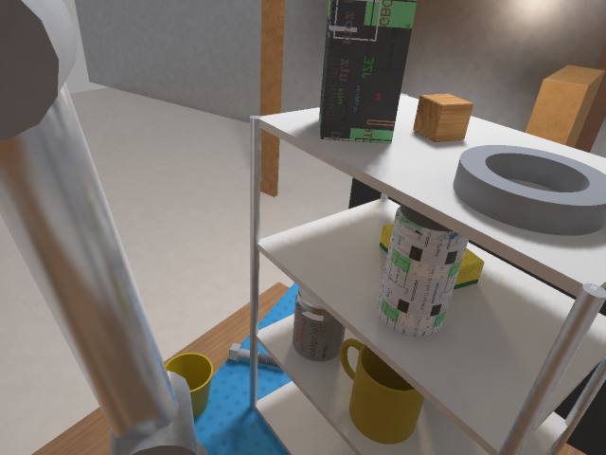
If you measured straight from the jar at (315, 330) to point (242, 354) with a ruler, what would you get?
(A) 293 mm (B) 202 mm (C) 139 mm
(A) 293 mm
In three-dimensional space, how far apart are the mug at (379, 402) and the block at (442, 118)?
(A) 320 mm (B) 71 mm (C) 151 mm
(A) 320 mm
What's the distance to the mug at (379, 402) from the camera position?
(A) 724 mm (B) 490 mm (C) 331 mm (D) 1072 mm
(B) 490 mm
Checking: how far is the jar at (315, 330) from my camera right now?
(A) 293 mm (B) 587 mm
(B) 587 mm
